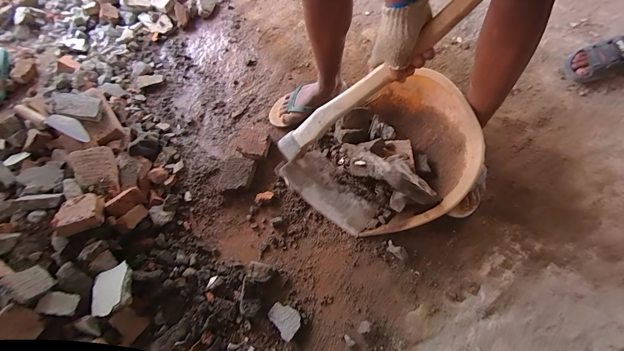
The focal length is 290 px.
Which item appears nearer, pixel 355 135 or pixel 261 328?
pixel 261 328

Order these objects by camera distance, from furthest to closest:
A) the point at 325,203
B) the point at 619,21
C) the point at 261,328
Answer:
the point at 619,21
the point at 261,328
the point at 325,203

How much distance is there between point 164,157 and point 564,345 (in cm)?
116.3

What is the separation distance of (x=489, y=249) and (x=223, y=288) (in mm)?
699

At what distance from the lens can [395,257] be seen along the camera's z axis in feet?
2.50

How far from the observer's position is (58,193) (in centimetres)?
74.5

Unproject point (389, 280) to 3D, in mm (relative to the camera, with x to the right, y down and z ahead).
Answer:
(200, 271, 742)

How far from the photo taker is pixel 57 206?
28.11 inches

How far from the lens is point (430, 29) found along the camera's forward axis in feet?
1.47

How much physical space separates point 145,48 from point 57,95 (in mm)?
367

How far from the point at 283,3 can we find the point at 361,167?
861 mm

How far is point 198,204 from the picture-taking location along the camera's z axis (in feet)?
2.80

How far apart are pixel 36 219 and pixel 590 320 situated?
1.34m

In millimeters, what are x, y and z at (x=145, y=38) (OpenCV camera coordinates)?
(-651, -538, 1125)

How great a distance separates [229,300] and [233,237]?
166mm

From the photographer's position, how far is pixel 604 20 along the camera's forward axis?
108.4 cm

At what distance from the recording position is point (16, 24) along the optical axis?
1.09 metres

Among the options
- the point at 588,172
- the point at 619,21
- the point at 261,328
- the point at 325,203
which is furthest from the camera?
the point at 619,21

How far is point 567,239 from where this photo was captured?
76.5 cm

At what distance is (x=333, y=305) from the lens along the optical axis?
726mm

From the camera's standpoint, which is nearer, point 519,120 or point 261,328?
point 261,328

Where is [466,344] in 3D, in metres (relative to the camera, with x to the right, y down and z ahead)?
(0.360, 0.394, 0.669)
